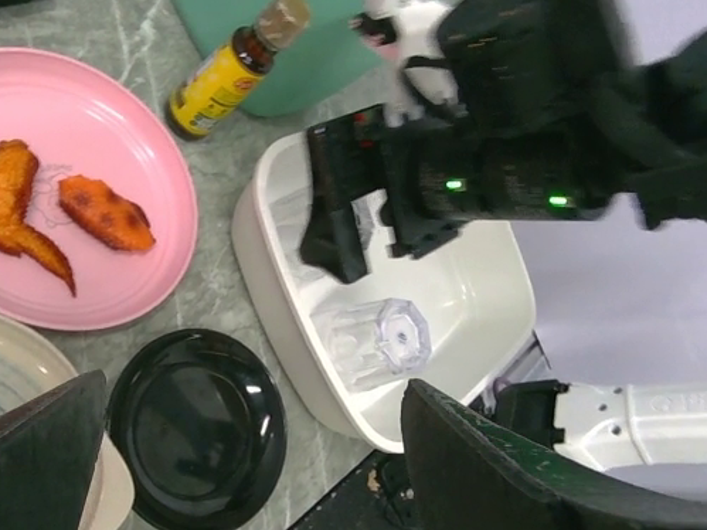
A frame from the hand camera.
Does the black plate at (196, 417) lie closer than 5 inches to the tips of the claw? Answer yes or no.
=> no
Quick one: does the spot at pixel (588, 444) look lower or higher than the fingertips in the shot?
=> In the shot, the spot at pixel (588, 444) appears lower than the fingertips.
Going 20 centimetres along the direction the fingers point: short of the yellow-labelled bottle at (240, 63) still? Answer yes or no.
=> yes
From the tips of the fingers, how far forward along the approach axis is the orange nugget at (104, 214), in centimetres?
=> The orange nugget at (104, 214): 22.1 centimetres.
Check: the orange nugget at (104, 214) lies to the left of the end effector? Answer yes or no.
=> yes
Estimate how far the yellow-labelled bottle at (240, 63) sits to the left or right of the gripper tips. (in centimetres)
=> Estimate: 2.3 centimetres to the left.
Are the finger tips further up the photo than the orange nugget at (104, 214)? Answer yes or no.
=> No.
